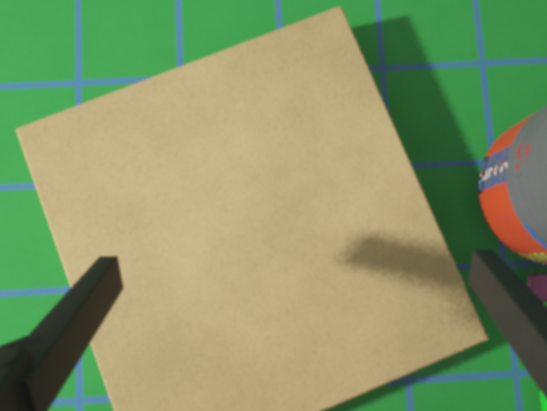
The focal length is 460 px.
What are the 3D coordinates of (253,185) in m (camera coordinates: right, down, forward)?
(-0.008, -0.008, 0.186)

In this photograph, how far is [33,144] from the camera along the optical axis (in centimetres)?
19.1

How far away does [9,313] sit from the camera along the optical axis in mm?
205

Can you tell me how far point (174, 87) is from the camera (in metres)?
0.193

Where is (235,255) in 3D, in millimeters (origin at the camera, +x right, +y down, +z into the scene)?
(-15, 20, 183)

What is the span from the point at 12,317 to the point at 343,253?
0.145 metres

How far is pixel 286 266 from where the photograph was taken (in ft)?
0.596

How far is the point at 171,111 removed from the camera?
0.628 ft

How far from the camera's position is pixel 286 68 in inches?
7.57

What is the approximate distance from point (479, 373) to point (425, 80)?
0.436 ft

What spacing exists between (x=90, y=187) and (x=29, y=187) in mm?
43

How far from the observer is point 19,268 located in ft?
0.679

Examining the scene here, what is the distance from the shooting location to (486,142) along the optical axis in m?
0.208

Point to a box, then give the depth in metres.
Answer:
(249, 242), 0.183 metres
